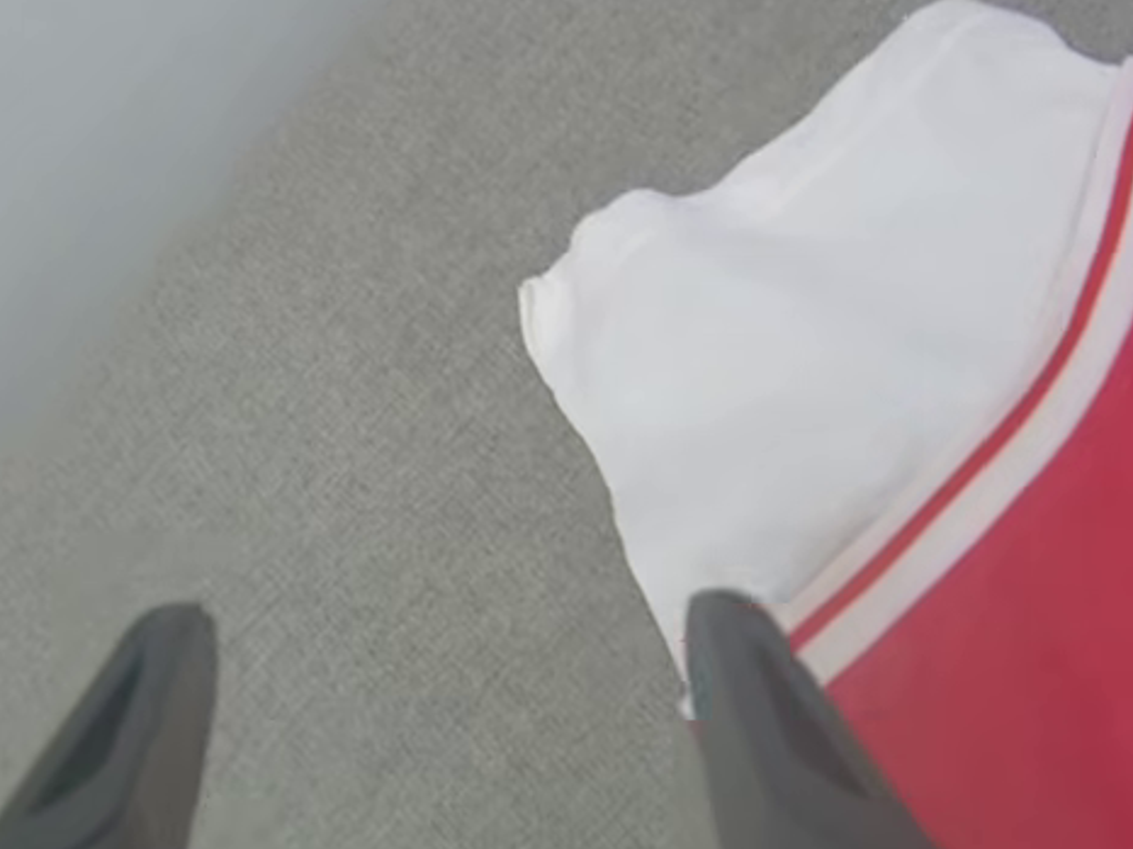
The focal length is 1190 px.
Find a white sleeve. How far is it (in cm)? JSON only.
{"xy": [759, 344], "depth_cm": 26.7}
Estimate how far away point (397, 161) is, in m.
0.347
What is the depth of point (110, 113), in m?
0.476
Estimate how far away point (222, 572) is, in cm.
32.1
